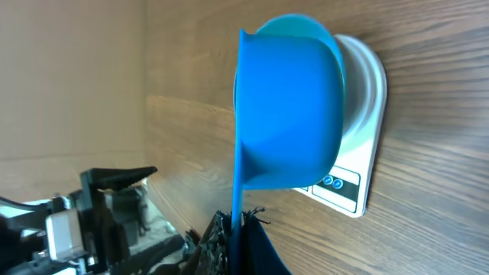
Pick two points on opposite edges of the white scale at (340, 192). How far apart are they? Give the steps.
Actual size ≈ 20.3 cm
Edges: (328, 206), (369, 49)
Size in pixels = √((369 − 328)² + (206 − 49)²) = 162 px
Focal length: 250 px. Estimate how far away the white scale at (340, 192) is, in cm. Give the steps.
Distance = focal length × actual size ÷ size in pixels = 250 × 20.3 ÷ 162 = 31.3 cm
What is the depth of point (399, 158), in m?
0.276
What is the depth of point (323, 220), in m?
0.362
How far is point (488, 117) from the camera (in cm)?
21.9
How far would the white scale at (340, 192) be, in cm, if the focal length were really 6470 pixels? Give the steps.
Distance = focal length × actual size ÷ size in pixels = 6470 × 20.3 ÷ 162 = 810.7 cm
